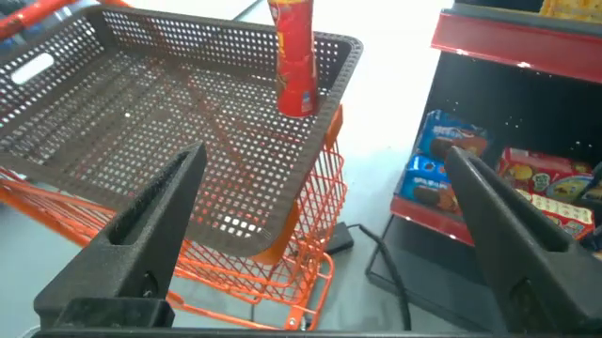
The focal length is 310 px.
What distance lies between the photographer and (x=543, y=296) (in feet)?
0.246

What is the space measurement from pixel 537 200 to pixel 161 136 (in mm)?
631

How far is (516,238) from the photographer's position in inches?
3.36

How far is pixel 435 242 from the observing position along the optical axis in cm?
96.3

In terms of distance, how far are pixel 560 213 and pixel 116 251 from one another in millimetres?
636

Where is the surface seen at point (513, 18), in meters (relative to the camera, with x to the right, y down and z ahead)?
(0.231, -0.168, 0.329)

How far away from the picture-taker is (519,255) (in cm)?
8.4

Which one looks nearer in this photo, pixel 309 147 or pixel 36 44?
pixel 309 147

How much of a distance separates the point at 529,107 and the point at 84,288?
729 mm

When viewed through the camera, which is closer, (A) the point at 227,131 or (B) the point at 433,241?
(A) the point at 227,131

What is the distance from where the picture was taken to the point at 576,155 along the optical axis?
570 mm

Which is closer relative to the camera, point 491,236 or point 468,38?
point 491,236

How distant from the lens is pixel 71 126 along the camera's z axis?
469 mm

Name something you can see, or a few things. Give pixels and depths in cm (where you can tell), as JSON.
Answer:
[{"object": "yellow lid", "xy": [290, 1]}, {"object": "brown basket", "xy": [141, 141], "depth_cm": 44.3}]

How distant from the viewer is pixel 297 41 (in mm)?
343

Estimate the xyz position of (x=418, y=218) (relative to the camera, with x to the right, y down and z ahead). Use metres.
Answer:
(0.245, 0.094, 0.640)

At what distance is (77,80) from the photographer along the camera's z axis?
535 millimetres

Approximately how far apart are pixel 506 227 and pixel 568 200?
68.1 cm
